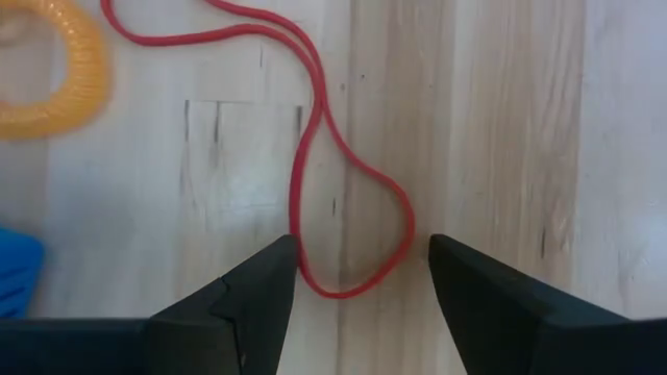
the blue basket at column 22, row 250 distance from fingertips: 102 mm
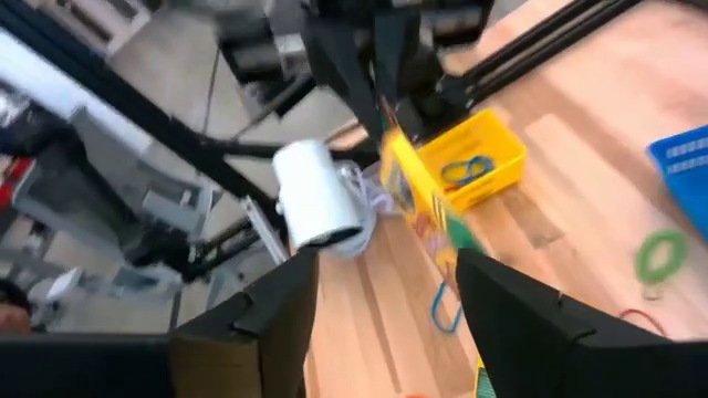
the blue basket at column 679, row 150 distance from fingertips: 436 mm
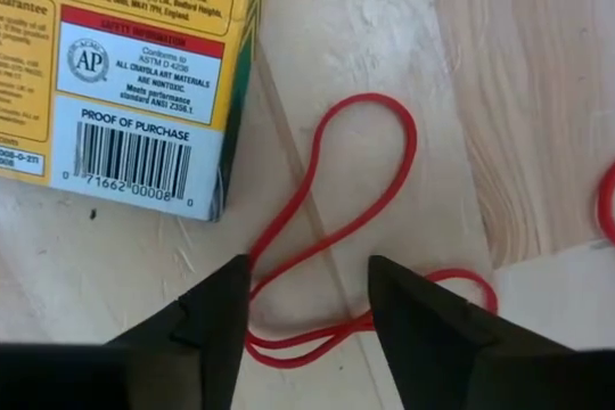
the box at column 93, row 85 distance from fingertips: 73 mm
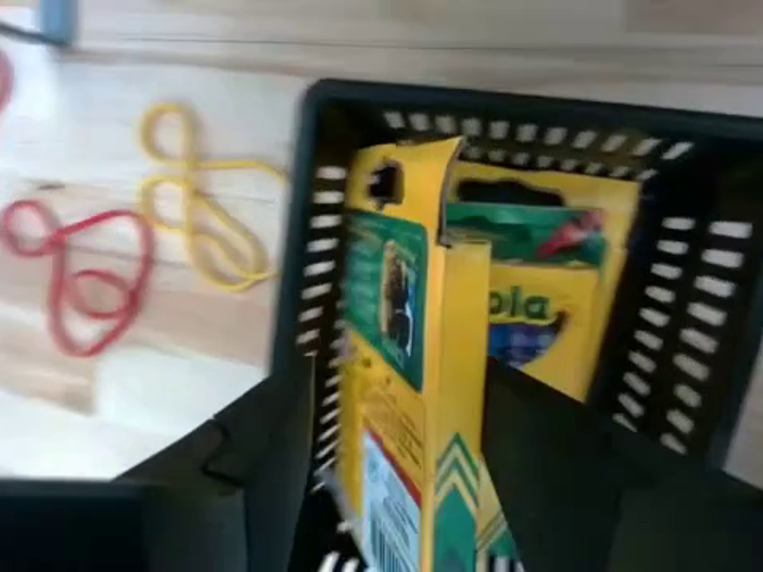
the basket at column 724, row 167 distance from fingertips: 94 mm
